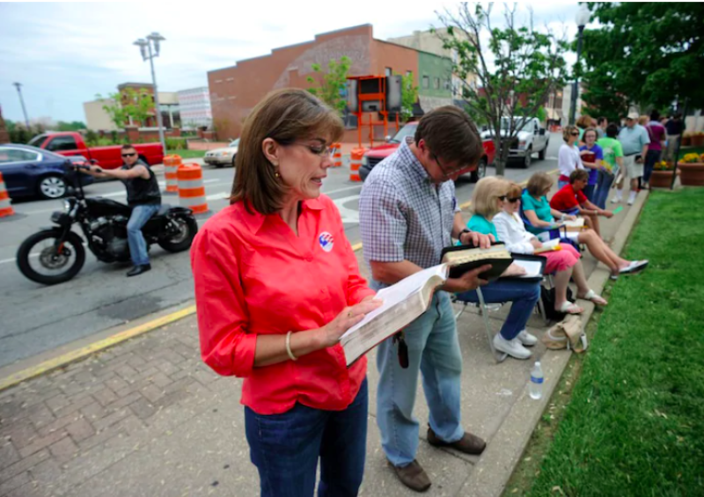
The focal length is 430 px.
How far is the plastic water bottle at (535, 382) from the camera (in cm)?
308.9
